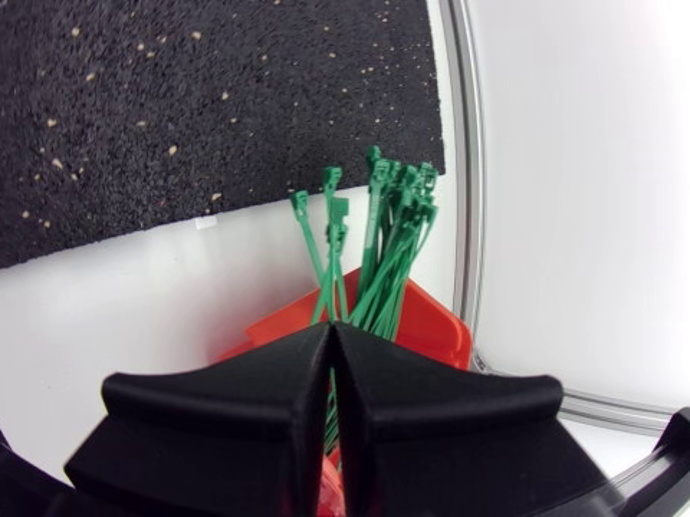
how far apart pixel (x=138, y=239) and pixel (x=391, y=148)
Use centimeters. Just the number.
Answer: 23.6
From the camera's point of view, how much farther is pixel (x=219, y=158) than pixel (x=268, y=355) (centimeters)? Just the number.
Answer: 10.5
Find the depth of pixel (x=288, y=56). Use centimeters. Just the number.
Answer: 19.3
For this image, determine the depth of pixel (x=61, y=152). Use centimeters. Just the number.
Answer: 10.3
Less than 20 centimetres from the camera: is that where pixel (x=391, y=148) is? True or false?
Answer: False
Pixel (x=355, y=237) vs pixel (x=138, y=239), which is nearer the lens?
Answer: pixel (x=138, y=239)
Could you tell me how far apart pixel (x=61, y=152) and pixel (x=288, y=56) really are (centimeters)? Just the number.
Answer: 15.9
